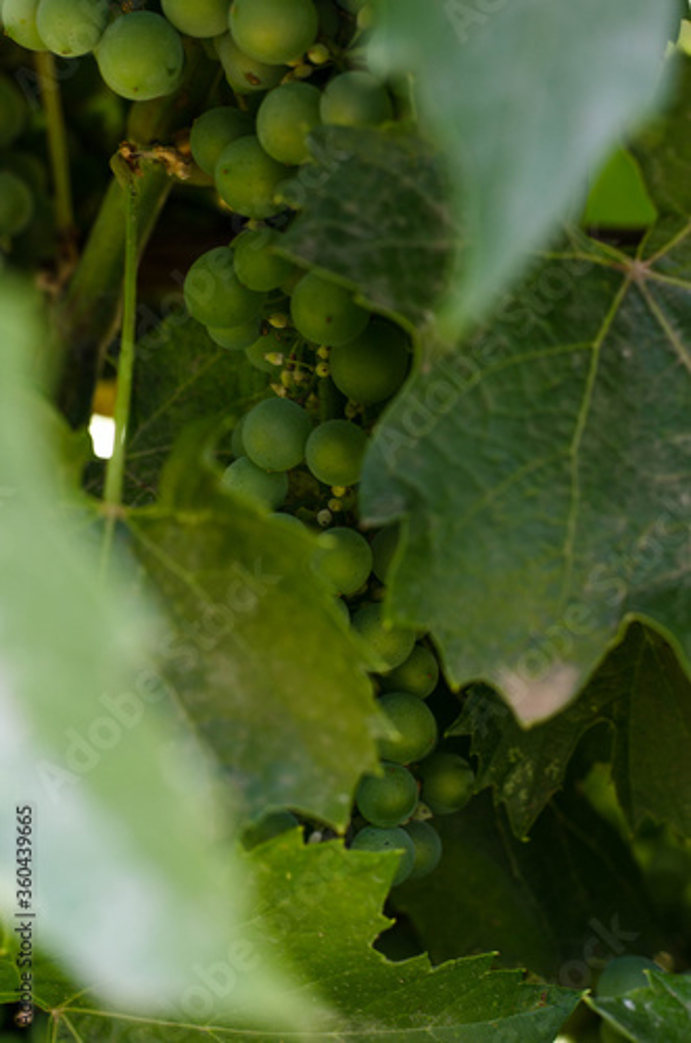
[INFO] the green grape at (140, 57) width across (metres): 0.013
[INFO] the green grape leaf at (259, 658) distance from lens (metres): 0.254
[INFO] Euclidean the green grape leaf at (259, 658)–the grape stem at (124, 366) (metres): 0.052
